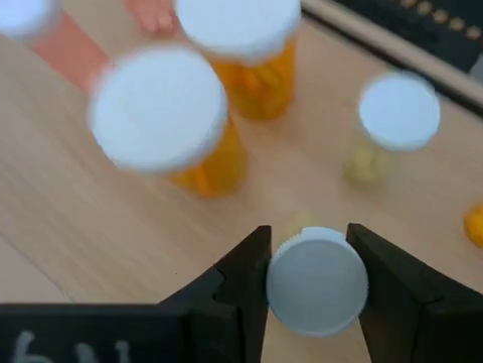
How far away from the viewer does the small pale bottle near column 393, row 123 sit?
10.6 cm
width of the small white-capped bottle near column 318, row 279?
2.7 cm
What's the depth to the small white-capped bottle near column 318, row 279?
8.7 cm
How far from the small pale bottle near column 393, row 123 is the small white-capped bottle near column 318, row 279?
5.6 cm
